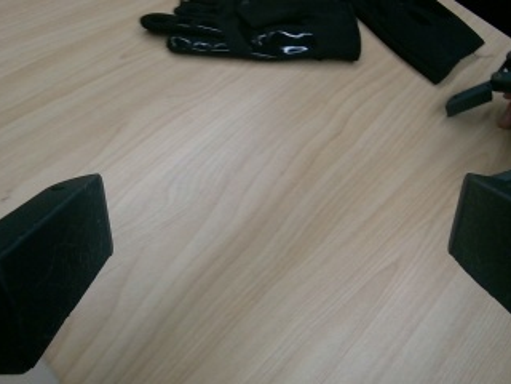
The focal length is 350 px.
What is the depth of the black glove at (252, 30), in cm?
34.7
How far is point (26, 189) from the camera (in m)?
0.25
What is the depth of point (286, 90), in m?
0.33
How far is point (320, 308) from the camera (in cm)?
24.5
